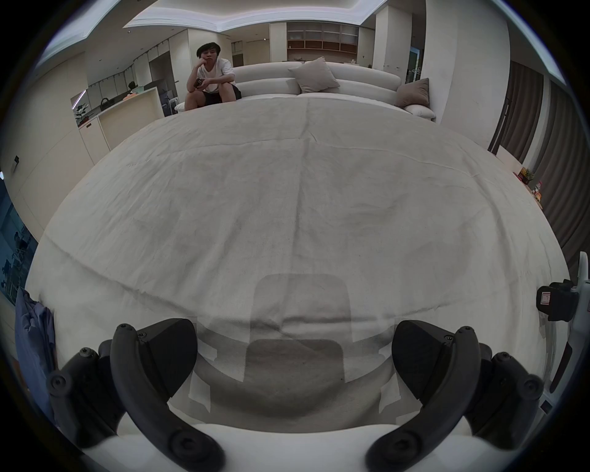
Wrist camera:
(1) Which sits further from the lens, the point at (x=161, y=122) or the point at (x=388, y=102)?
A) the point at (x=388, y=102)
B) the point at (x=161, y=122)
Solution: A) the point at (x=388, y=102)
(2) the point at (x=211, y=101) further than 0.6 m from cam
A) No
B) Yes
Solution: B) Yes
(3) depth from camera for the point at (x=289, y=91)
A) 0.74 m
B) 0.36 m
C) 1.52 m
Solution: C) 1.52 m
(4) Depth of the point at (x=195, y=103) from the viewer?
A) 1.97 m
B) 1.23 m
Solution: B) 1.23 m
(5) What is the Euclidean distance between the point at (x=161, y=122) and the point at (x=388, y=102)?
A) 1.23 m
B) 2.11 m
Solution: B) 2.11 m
(6) Depth of the point at (x=377, y=109) from the viewer?
A) 0.80 m
B) 0.46 m
Solution: B) 0.46 m
(7) Not the pixel distance, the real one: how far is the point at (x=211, y=101) from the point at (x=289, y=91)?
A) 0.46 m
B) 0.24 m
C) 0.86 m
Solution: C) 0.86 m
